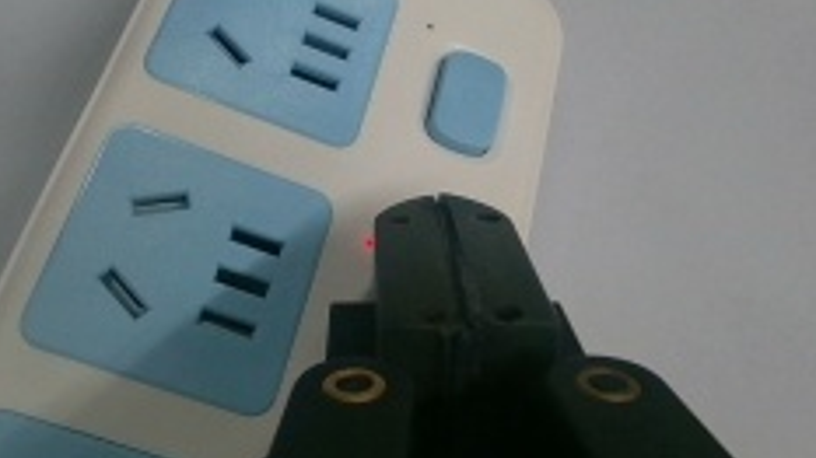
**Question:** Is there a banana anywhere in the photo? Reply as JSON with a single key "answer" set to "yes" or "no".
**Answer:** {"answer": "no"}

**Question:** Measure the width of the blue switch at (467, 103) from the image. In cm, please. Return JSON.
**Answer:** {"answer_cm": 1.2}

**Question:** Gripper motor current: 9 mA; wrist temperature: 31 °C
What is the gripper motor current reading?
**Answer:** The gripper motor current is 9 mA.

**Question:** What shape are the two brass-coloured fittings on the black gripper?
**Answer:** Round rings

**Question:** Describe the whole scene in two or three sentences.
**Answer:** A white power strip with light blue socket panels and a blue button lies at an angle on a plain grey surface. A black gripper with closed jaws reaches in from the bottom of the view, over the strip. A tiny red light shows just to the left of the jaws.

